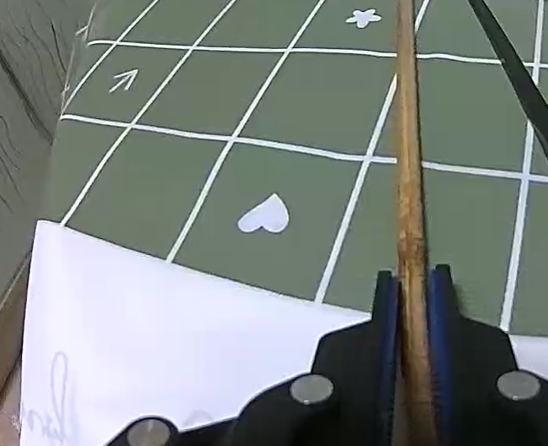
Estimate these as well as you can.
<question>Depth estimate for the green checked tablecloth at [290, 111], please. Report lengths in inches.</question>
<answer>7.0</answer>
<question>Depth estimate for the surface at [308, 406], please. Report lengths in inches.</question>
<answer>2.9</answer>
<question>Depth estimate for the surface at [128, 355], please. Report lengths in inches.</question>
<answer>5.4</answer>
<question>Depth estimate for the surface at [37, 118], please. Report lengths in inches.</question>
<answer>27.5</answer>
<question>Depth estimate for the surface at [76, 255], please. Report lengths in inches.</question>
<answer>6.6</answer>
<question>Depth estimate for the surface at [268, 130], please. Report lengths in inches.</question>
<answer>6.9</answer>
